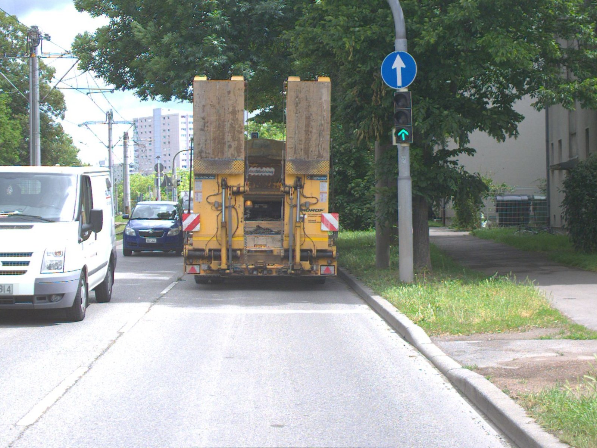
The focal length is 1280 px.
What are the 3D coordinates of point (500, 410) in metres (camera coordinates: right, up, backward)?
(1.39, -1.28, -8.82)

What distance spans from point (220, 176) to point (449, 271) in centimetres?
480

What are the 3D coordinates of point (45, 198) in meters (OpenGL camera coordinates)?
(-3.47, 0.35, -17.48)

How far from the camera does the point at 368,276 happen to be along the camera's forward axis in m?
22.9

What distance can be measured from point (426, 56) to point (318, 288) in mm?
4791

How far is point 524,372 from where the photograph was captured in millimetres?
10937

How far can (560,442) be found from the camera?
24.7 ft

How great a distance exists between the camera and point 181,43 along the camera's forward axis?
27.6m

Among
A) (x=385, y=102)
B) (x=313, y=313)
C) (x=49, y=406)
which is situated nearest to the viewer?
(x=49, y=406)

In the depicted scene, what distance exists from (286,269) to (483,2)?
520cm

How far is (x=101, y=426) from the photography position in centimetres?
864

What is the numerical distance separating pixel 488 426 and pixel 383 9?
45.6ft

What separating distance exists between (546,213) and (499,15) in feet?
106

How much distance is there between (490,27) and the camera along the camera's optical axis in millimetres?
19632

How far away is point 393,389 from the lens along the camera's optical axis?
10.5m

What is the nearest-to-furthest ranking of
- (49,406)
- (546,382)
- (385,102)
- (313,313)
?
(49,406) < (546,382) < (313,313) < (385,102)

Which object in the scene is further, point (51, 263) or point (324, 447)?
point (51, 263)

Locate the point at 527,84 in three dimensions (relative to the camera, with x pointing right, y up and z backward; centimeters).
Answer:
(384, 232, -2144)

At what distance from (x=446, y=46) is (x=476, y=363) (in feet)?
32.9

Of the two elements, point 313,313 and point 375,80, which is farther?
point 375,80

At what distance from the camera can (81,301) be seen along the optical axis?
1559 centimetres

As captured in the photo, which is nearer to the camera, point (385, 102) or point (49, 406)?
point (49, 406)

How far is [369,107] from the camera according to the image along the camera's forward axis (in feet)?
71.2
